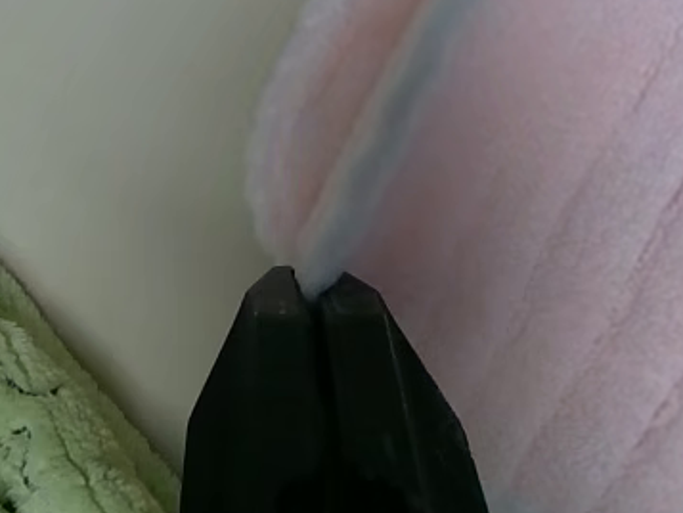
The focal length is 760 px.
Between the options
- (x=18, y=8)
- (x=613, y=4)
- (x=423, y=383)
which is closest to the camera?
(x=423, y=383)

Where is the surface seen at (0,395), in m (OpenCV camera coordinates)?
(-0.079, 0.033, 0.169)

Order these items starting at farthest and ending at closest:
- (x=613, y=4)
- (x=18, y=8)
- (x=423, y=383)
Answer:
(x=18, y=8), (x=613, y=4), (x=423, y=383)

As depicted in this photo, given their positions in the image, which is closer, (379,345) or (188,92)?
(379,345)

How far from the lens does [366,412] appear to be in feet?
0.264

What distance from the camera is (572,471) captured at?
0.138 meters

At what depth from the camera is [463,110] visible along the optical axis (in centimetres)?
13.9

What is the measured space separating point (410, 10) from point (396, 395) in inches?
3.39

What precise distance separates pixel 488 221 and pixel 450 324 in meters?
0.020

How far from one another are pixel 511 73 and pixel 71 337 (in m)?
0.126

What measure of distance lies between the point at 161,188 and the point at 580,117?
0.316 feet

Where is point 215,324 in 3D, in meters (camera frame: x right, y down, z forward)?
(-0.030, 0.016, 0.180)

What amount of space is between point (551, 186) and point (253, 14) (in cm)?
8.0

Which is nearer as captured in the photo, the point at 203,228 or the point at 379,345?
the point at 379,345

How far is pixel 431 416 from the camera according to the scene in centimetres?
8.4

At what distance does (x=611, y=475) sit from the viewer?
13.7 centimetres

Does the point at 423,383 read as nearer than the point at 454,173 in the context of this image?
Yes

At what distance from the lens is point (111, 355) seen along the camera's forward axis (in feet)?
0.618

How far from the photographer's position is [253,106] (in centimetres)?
17.3

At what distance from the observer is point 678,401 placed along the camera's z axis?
134 millimetres

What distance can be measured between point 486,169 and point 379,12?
4.4 centimetres

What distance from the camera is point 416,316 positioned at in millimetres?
143

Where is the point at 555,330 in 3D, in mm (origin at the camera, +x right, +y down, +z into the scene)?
(36, 12, 137)
